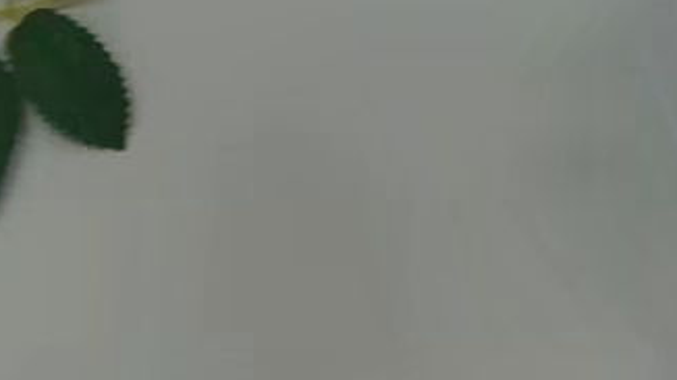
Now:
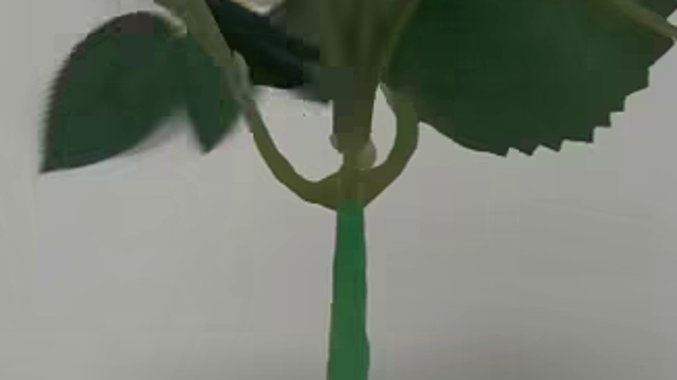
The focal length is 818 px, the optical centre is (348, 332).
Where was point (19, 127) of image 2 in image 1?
out of view
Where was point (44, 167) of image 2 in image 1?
out of view
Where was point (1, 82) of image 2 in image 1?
out of view
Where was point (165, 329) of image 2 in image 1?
out of view
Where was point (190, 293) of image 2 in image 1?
out of view
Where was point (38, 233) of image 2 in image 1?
out of view
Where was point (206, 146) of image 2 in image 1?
out of view
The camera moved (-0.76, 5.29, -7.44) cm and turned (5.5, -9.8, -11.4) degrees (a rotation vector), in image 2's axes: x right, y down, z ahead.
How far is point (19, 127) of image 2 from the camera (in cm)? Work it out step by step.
In image 1: out of view, so can't triangulate
Estimated depth ~ 32.2 cm
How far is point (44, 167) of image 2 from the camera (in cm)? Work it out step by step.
In image 1: out of view, so can't triangulate
Estimated depth ~ 31.9 cm
